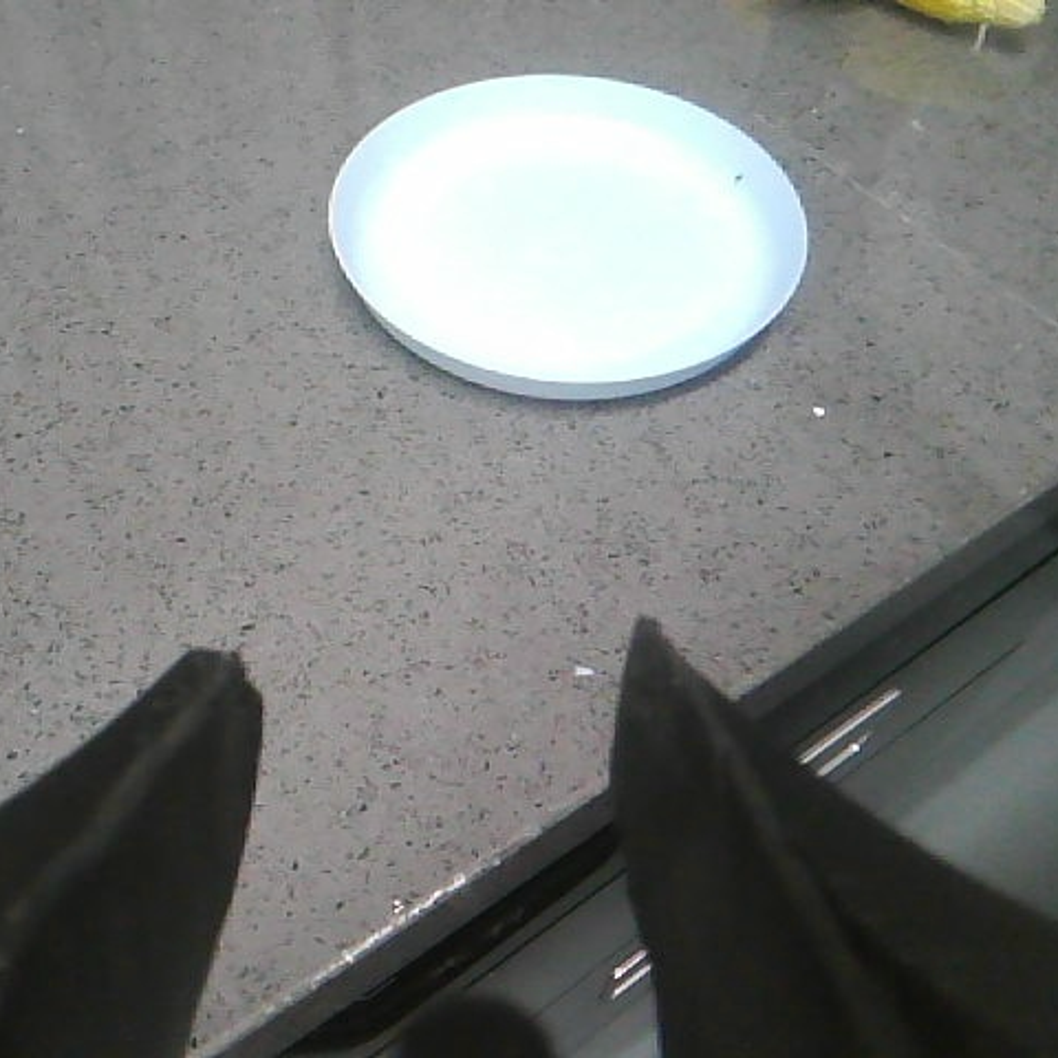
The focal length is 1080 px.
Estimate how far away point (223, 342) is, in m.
0.40
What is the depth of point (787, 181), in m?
0.43
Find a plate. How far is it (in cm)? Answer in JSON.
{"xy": [560, 236], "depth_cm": 43.8}
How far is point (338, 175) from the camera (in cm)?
43.4
